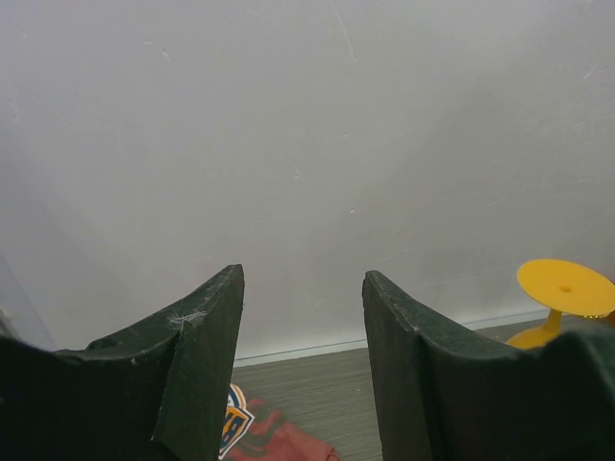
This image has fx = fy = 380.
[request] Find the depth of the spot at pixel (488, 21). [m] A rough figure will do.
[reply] 0.39 metres.
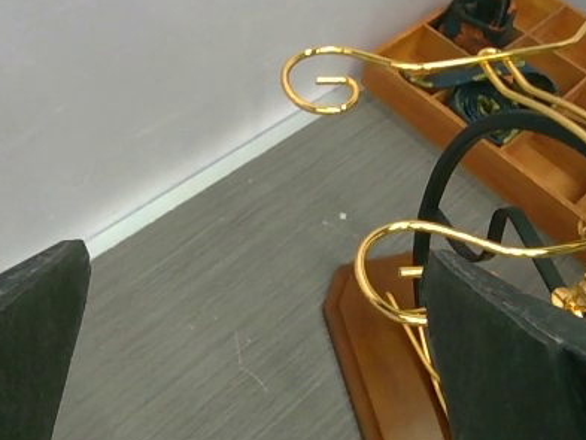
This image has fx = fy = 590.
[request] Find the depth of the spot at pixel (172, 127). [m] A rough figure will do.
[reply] 0.51 metres.
